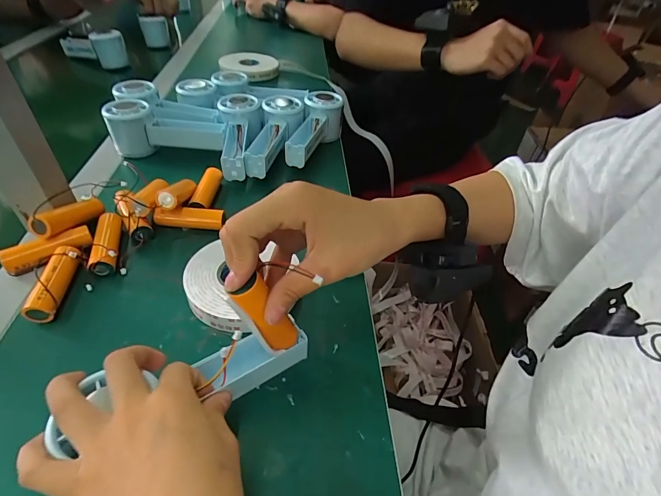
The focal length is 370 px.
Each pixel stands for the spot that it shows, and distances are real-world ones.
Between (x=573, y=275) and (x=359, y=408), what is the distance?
0.179 meters

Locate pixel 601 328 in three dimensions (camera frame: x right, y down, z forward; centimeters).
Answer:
(15.0, 4.5, 20.6)

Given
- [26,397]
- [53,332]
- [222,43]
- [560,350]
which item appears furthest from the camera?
[222,43]

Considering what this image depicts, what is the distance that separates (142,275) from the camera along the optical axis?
350mm

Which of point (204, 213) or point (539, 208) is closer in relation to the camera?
point (539, 208)

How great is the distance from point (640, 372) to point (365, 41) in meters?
0.670

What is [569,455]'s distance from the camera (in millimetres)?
195

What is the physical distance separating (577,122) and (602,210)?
4.481 feet

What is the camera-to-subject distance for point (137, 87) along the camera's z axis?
0.516m

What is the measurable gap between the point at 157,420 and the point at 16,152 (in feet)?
0.963

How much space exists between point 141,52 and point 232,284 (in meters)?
1.064

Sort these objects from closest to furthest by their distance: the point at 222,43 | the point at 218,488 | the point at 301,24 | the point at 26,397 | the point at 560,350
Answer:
1. the point at 218,488
2. the point at 560,350
3. the point at 26,397
4. the point at 301,24
5. the point at 222,43

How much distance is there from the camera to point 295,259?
0.259 metres

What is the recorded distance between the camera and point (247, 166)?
0.453 metres

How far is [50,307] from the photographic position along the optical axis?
30.0 centimetres

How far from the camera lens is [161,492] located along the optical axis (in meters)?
0.151

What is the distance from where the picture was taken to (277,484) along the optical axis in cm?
23.5

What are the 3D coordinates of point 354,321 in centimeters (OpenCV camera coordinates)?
(2.1, 6.4, 32.4)

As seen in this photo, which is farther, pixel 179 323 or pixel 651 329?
pixel 179 323

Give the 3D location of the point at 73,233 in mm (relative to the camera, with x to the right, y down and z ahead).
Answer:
(-242, -13, 350)

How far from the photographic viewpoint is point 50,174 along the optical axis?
35.7 centimetres

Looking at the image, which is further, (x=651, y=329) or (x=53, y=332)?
(x=53, y=332)

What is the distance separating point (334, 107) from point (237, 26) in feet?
2.602
